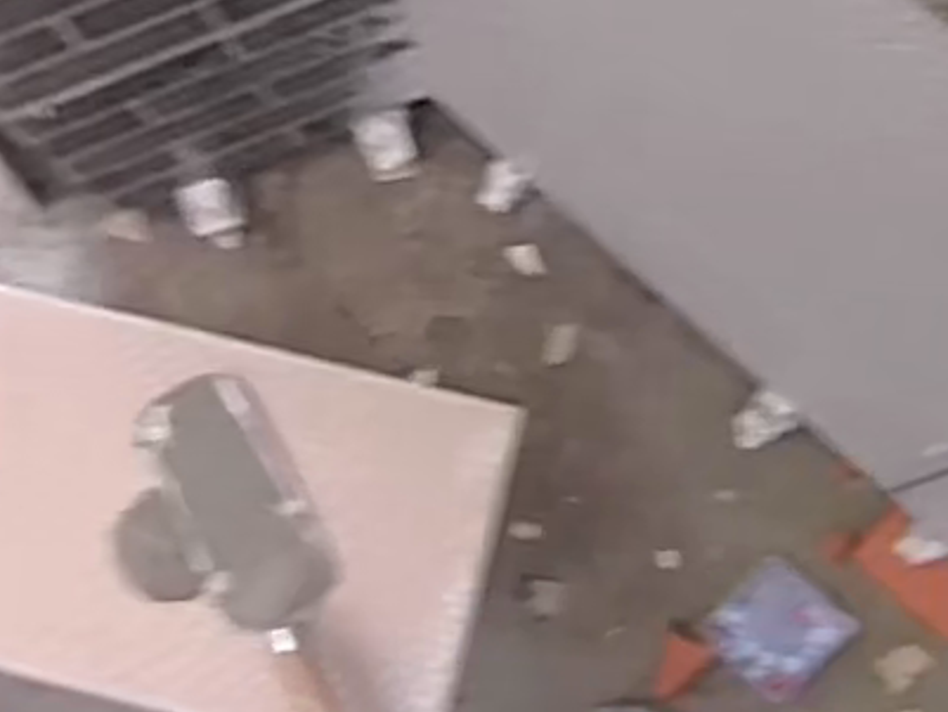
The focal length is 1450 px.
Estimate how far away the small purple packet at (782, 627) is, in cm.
147.0
